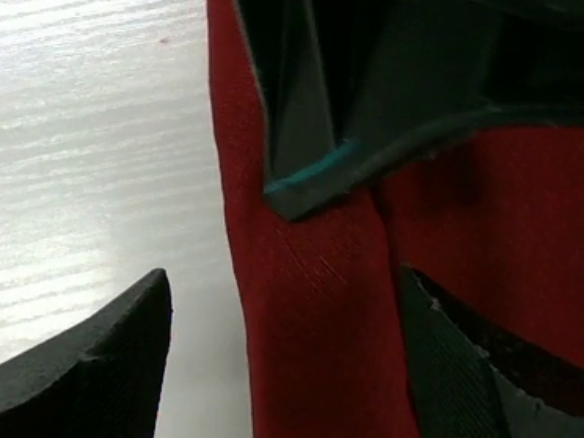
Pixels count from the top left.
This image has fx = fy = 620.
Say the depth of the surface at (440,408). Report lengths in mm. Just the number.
118
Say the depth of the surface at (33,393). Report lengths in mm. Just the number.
82
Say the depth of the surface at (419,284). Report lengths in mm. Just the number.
141
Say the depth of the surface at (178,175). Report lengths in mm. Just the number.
185
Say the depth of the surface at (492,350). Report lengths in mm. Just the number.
98
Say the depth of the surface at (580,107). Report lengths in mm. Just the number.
79
